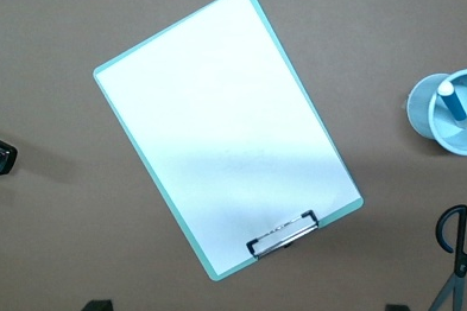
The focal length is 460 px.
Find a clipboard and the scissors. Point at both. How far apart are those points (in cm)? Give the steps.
Clipboard: pixel (207, 97), depth ≈ 57.2 cm
Scissors: pixel (464, 259), depth ≈ 58.5 cm
Gap in the image plane ≈ 38.4 cm
Depth gap = 58.5 - 57.2 = 1.3 cm
Total distance = sqrt(gap in the image plane^2 + depth gap^2) = sqrt(38.4^2 + 1.3^2) = 38.4 cm
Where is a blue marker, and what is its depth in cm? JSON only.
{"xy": [445, 89], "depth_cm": 45.1}
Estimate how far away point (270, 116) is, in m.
0.572
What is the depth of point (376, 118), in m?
0.572
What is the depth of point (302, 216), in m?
0.583
